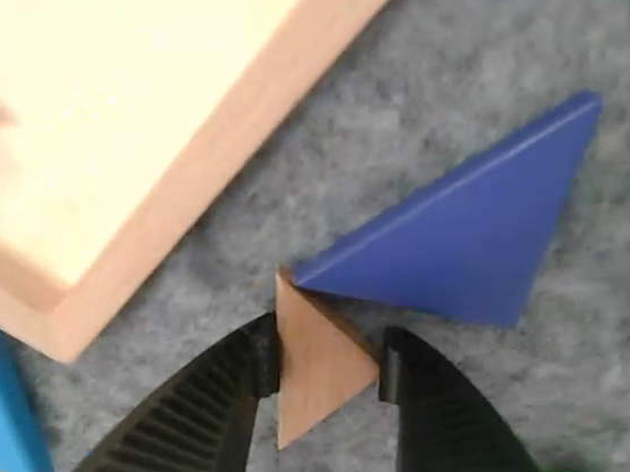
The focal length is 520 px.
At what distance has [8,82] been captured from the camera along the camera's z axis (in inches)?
4.18

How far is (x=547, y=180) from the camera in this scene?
0.111 meters

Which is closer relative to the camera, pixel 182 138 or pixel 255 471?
pixel 182 138

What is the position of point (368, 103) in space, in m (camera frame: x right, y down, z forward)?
(0.011, -0.028, 0.108)

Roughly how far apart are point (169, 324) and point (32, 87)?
6.2 centimetres

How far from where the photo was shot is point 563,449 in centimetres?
14.8

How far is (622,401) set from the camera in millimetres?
140

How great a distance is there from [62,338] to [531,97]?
4.51 inches

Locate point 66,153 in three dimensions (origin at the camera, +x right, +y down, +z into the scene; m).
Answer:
(-0.053, -0.018, 0.112)

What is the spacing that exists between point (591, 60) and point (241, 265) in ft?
0.283

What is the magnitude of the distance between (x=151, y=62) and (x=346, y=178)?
47mm

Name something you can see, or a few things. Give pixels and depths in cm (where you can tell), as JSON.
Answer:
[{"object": "tan triangle", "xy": [315, 377]}, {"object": "dark blue triangle", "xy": [466, 252], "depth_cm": 11.8}, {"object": "wooden tray", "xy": [217, 170], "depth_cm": 10.4}]

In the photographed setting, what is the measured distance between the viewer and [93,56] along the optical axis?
104mm

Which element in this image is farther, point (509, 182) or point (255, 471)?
point (255, 471)

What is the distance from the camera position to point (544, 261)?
0.403 ft

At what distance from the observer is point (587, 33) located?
10.3cm

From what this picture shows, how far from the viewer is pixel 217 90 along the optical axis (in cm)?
10.6
